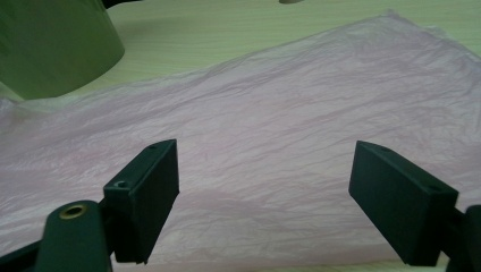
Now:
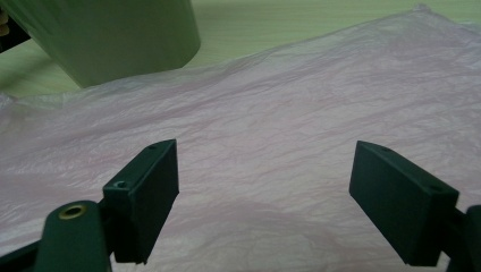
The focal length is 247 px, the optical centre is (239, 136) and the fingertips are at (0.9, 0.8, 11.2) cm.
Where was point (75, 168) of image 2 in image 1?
[65, 165]
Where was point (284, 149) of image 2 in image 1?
[251, 145]
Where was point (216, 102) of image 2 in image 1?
[193, 103]
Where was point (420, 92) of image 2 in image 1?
[377, 91]
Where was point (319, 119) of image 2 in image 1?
[284, 117]
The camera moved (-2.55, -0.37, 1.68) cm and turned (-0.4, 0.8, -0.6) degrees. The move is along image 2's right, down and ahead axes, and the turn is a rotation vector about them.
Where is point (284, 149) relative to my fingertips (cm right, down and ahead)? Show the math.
Match in image 1: (251, 145)
Lens distortion: small
With the camera's turn undone = (251, 145) rotated by (0.4, -0.8, 0.6) degrees = (247, 143)
Disparity in x = 247 - 284 = -37 px
Pixels from centre = 247 - 239 = 8 px
Depth = (focal length × move right - pixels from centre × move ahead) / disparity = (247 × (-2.55) - 8 × 1.68) / (-37) = (-629.85 - 13.44) / (-37) = -643.29 / (-37) = 17.4 cm
Right of the camera = (x - centre x) × depth / focal length = (284 - 239) × 17.4 / 247 = 3.2 cm
Down from the camera = (y - centre y) × depth / focal length = (149 - 136) × 17.4 / 247 = 0.9 cm
Offset = (right, down, depth) - fingertips = (3.2, 0.9, 17.4) - (0.9, 0.8, 11.2) = (2.3, 0.1, 6.2) cm
Between the fingers? no
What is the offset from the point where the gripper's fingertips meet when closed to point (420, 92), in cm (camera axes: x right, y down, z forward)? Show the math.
Match in image 1: (377, 91)
Lens distortion: small
With the camera's turn undone = (377, 91) rotated by (0.4, -0.8, 0.6) degrees = (373, 91)
Disparity in x = 373 - 420 = -47 px
Pixels from centre = 373 - 239 = 134 px
Depth = (focal length × move right - pixels from centre × move ahead) / disparity = (247 × (-2.55) - 134 × 1.68) / (-47) = (-629.85 - 225.12) / (-47) = -854.97 / (-47) = 18.2 cm
Right of the camera ≈ 13.5 cm
Down from the camera ≈ -3.3 cm
Offset = (right, down, depth) - fingertips = (13.5, -3.3, 18.2) - (0.9, 0.8, 11.2) = (12.6, -4.1, 7.0) cm
Between the fingers? no
